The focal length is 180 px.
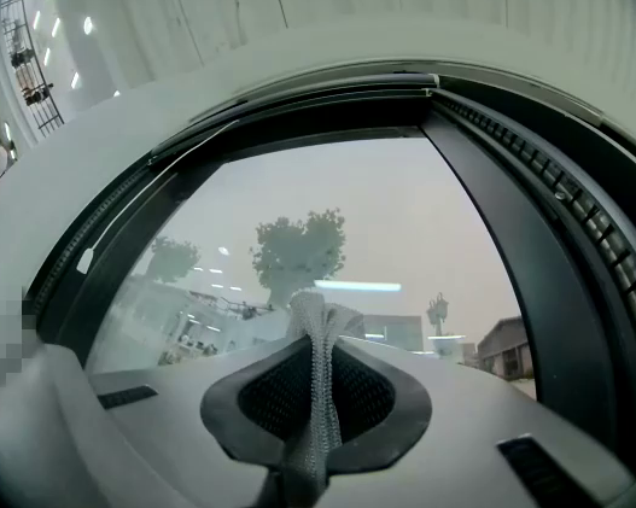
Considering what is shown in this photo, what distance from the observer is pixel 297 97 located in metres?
0.291

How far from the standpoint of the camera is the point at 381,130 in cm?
34.5

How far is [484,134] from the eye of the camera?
0.109 meters

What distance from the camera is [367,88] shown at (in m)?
0.254

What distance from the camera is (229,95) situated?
77.0cm

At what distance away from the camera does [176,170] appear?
1.732ft

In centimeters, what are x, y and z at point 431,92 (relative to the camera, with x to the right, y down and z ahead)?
(19.2, -27.5, 21.2)

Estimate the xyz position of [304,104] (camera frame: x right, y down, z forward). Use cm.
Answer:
(-2.8, -28.2, 28.3)

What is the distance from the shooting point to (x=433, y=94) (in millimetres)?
204

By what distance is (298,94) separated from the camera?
29.0cm

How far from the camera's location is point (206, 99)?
642mm
